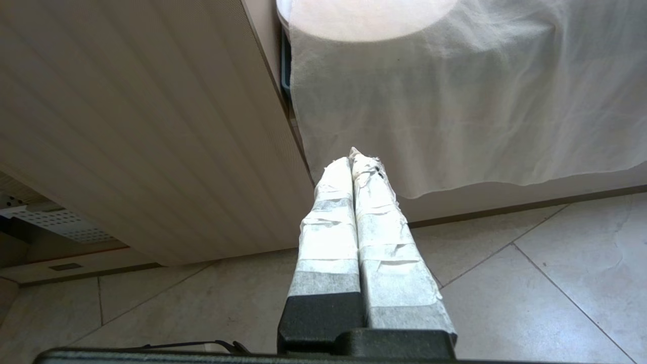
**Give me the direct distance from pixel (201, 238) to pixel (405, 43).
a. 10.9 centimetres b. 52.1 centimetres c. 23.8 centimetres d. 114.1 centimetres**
b

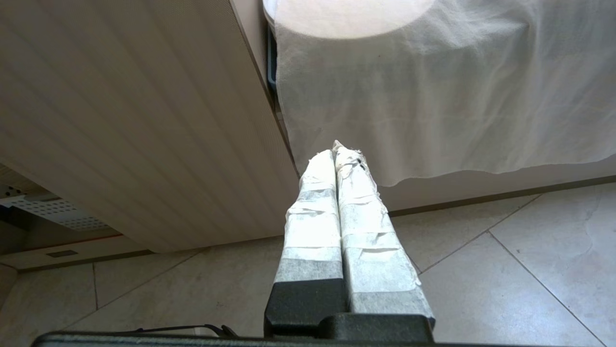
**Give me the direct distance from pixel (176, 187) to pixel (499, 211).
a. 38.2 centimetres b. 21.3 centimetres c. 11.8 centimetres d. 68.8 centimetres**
d

